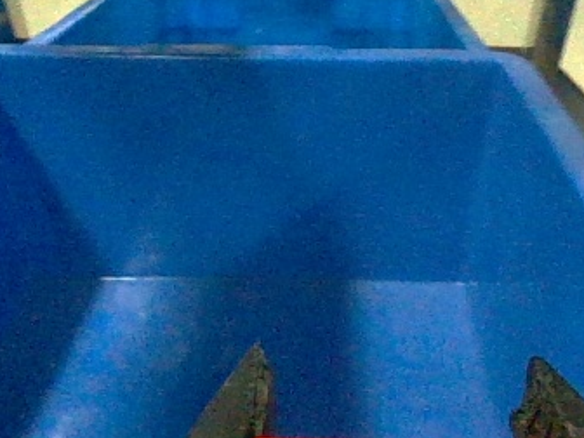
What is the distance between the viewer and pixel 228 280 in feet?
1.666

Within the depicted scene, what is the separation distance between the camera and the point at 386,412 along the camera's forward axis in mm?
406

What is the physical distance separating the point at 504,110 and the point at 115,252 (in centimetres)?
28.4

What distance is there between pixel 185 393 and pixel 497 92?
0.262 metres

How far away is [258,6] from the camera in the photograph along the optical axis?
2.737 feet

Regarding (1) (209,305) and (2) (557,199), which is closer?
(2) (557,199)

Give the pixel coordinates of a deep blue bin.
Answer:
(282, 202)

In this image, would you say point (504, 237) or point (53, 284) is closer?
point (504, 237)

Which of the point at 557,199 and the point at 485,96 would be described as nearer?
the point at 557,199

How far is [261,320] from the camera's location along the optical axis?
0.475 metres

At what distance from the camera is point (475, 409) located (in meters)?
0.405

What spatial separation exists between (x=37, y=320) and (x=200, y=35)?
1.566 feet

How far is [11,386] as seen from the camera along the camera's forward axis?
0.429m

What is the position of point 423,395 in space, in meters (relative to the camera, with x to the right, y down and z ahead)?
(0.079, 0.106, 0.415)

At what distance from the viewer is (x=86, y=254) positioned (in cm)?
50.8

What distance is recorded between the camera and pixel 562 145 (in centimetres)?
31.7

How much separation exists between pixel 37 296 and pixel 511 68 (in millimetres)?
350

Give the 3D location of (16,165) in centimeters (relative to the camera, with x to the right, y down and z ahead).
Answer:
(-17.9, -3.5, 46.7)
